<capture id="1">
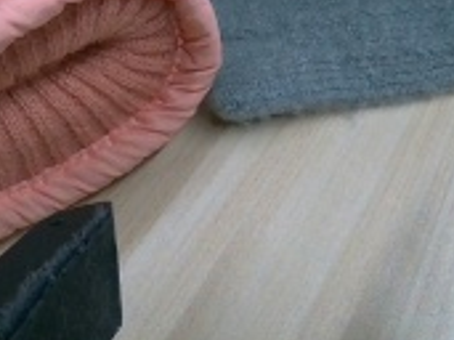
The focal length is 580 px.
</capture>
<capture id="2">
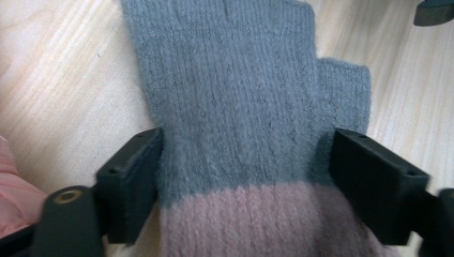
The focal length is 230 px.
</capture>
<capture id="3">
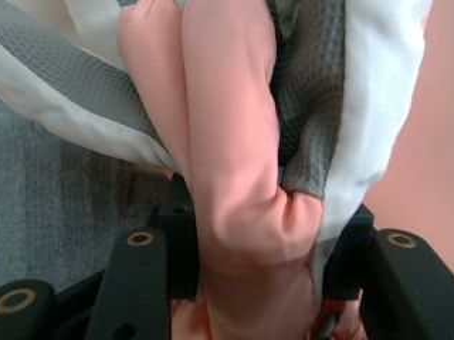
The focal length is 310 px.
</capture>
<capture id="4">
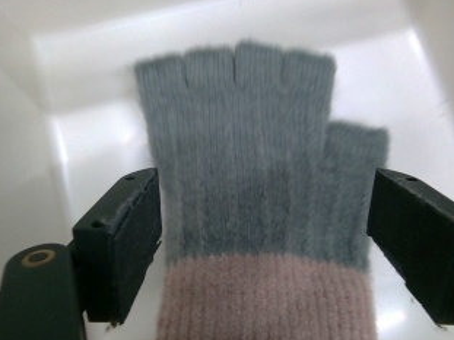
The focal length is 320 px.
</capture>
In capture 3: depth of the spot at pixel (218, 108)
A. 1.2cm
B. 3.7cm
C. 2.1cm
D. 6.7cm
D
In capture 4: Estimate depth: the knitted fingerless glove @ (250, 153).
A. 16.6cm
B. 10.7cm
A
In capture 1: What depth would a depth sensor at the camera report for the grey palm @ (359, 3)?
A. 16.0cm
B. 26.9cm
A
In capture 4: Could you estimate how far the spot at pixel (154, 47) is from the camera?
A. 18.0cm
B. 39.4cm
A
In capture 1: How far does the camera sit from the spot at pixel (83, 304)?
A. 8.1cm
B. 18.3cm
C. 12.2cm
A
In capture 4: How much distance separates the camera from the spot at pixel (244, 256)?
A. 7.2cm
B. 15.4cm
B
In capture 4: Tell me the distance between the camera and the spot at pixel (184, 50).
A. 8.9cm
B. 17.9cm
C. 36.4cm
B
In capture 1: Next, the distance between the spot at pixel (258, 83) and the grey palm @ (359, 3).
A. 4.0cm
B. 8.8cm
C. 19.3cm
A
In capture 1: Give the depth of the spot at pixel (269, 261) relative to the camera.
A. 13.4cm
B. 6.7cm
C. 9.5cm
A
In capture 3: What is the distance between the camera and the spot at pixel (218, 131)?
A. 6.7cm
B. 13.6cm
A
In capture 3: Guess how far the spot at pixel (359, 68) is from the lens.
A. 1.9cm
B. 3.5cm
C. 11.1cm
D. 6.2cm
D
